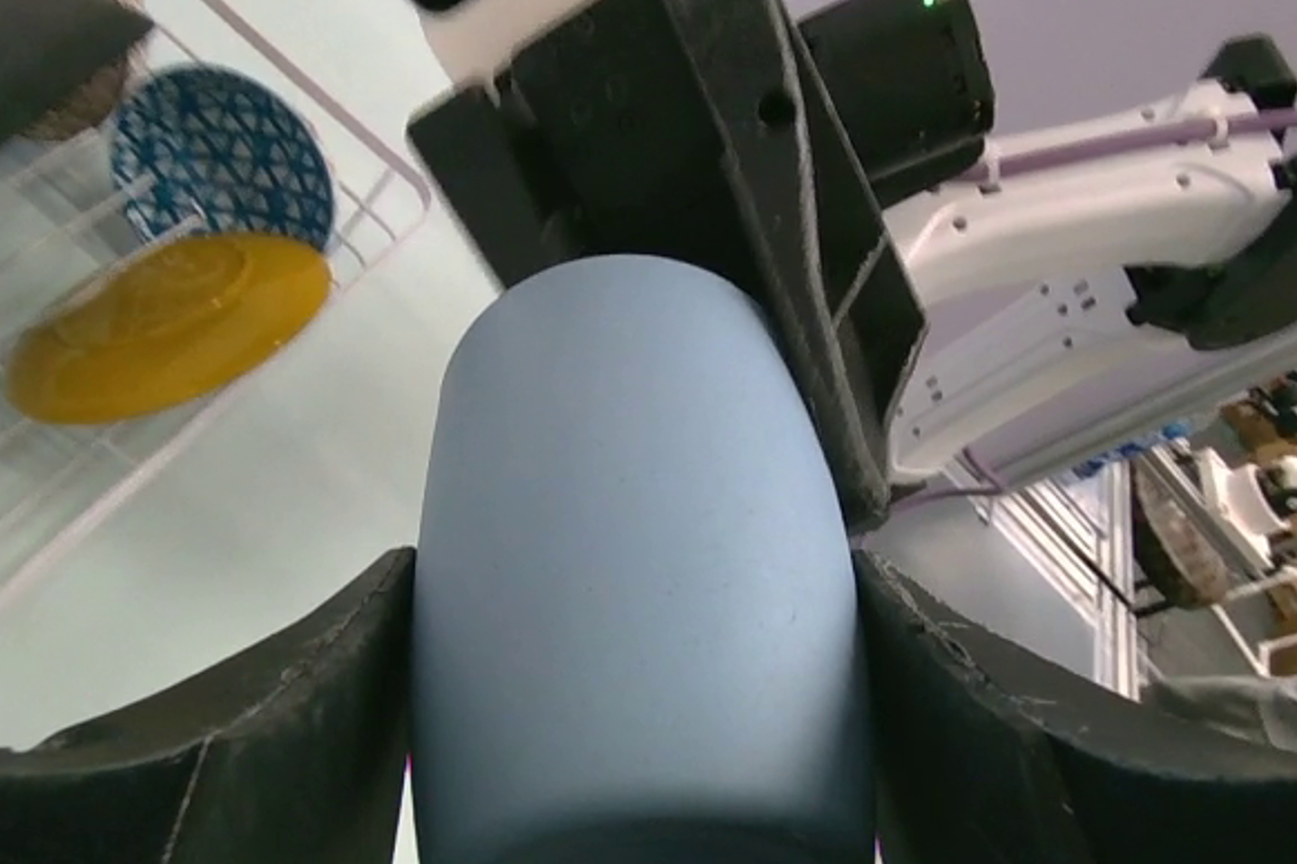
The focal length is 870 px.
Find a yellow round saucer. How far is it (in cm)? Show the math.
Pixel: (190, 315)
Edges: (24, 412), (311, 248)
Apparent size = sqrt((311 - 24)^2 + (412 - 248)^2) = 331 px
Actual size ≈ 14.2 cm
Distance = focal length * actual size / apparent size = 870 * 14.2 / 331 = 37.3 cm
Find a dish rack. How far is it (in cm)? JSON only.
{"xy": [27, 231], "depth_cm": 45.0}
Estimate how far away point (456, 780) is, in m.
0.10
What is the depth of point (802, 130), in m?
0.18
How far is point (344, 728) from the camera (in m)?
0.11
